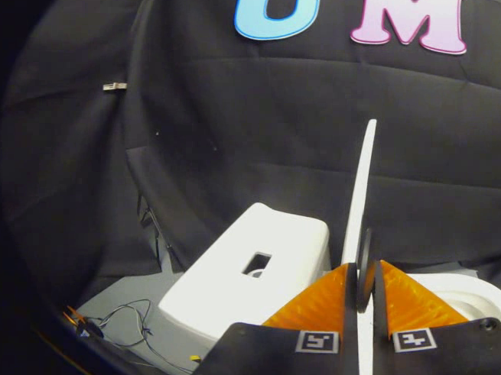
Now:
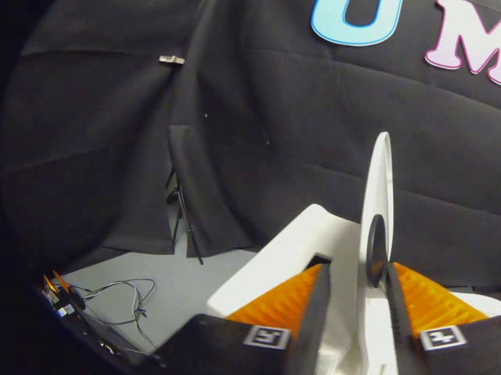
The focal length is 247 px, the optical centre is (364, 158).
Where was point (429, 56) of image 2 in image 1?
[355, 34]
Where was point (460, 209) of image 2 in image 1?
[419, 185]
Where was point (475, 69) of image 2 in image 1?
[405, 40]
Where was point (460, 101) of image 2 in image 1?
[395, 74]
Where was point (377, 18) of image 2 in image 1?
[298, 7]
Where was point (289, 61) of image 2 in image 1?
[220, 65]
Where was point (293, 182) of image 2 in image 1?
[248, 183]
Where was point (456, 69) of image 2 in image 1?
[385, 43]
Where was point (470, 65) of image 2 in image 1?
[399, 36]
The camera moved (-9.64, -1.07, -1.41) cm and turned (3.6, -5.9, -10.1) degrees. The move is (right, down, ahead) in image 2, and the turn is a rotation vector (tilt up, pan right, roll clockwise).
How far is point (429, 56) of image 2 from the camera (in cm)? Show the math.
Match in image 1: (355, 34)
Lens distortion: too large to triangulate
Depth ~ 70.8 cm
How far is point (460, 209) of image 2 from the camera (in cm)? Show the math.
Match in image 1: (419, 185)
Lens distortion: too large to triangulate
Depth ~ 85.9 cm
